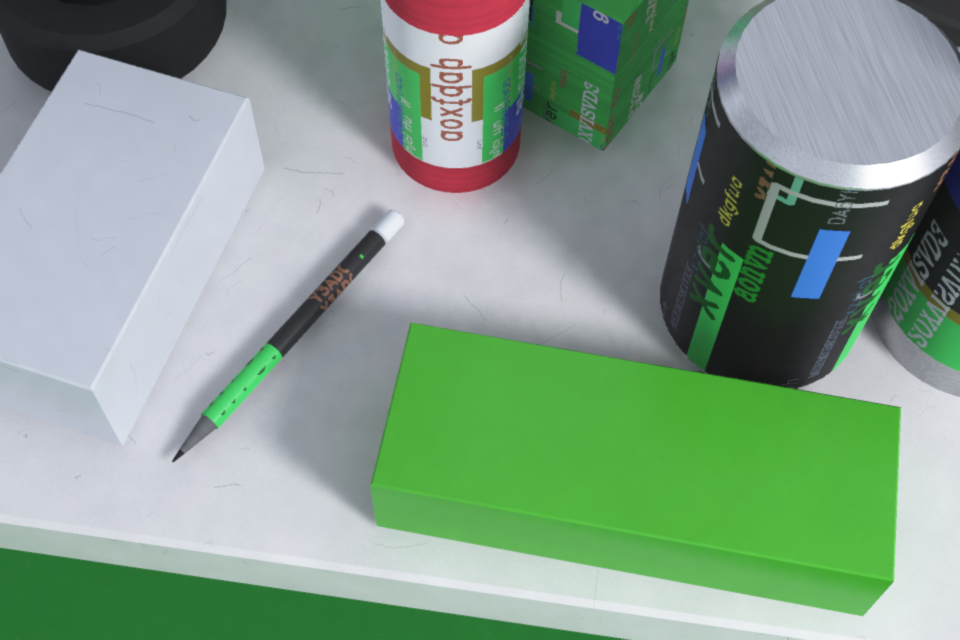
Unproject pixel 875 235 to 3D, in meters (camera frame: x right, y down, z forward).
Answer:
(0.103, -0.022, 0.351)

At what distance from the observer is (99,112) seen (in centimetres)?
43.4

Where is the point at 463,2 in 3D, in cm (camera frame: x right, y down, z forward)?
(-0.5, -9.1, 38.6)

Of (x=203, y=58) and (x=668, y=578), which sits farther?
(x=203, y=58)

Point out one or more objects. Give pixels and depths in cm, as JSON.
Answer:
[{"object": "pen", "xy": [293, 330], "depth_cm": 43.5}, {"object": "block", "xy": [641, 469], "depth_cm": 38.4}]

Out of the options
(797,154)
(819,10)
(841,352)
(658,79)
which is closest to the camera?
(797,154)

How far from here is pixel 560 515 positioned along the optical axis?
37.6 cm

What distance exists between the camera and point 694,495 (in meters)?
0.380

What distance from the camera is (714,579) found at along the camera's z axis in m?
0.394

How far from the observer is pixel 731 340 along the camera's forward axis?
408 millimetres

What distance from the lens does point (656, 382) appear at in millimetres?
397

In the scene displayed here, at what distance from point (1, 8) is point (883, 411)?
1.054ft

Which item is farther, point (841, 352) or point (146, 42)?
point (146, 42)

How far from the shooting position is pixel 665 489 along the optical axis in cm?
38.1

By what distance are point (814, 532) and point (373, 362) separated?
149mm

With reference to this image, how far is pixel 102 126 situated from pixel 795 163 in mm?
224

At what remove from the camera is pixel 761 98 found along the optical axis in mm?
338

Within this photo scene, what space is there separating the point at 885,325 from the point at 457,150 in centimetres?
15.1
